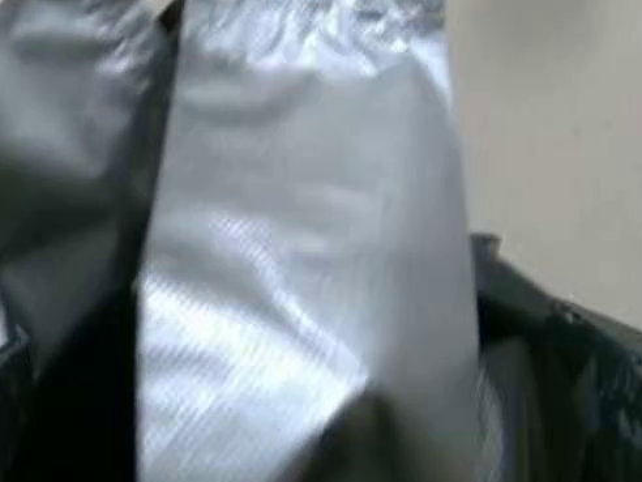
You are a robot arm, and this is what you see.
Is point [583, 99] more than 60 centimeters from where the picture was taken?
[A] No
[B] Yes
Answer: [A] No
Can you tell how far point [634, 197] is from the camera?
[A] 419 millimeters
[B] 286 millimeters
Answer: [B] 286 millimeters
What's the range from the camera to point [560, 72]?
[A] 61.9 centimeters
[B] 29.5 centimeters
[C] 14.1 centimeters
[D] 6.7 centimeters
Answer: [B] 29.5 centimeters
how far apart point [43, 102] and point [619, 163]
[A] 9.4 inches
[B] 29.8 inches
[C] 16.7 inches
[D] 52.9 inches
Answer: [A] 9.4 inches
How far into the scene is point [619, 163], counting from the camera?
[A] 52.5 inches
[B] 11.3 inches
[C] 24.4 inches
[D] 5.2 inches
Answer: [B] 11.3 inches
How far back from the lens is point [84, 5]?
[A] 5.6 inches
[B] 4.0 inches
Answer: [A] 5.6 inches
